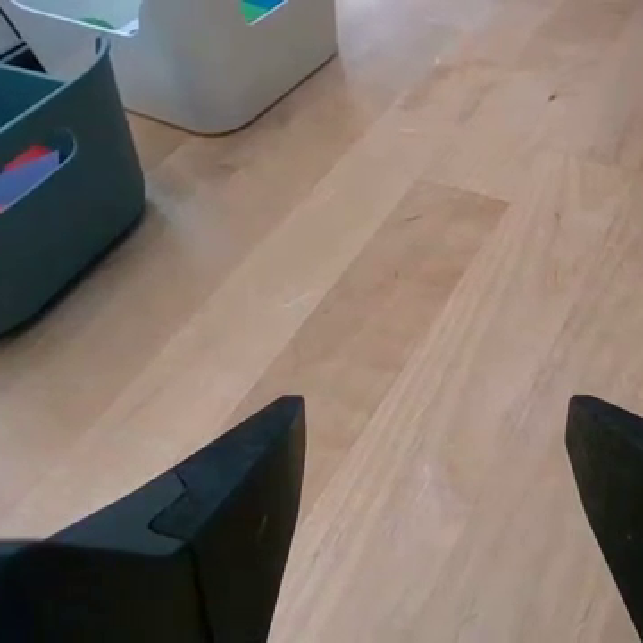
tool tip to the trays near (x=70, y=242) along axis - 154 millimetres.
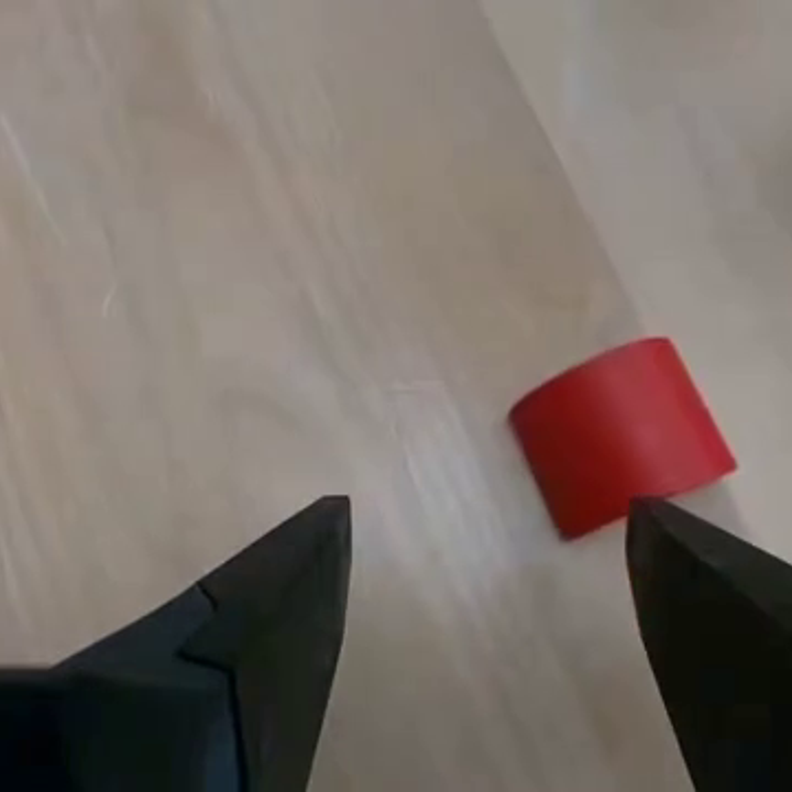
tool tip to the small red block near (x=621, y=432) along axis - 25 millimetres.
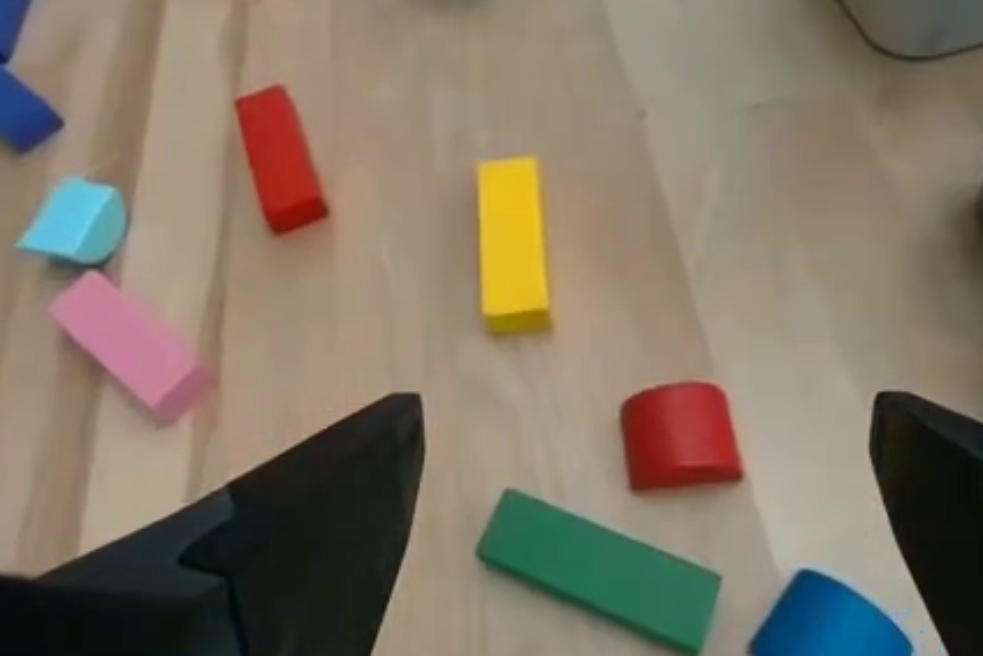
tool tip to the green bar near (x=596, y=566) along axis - 89 millimetres.
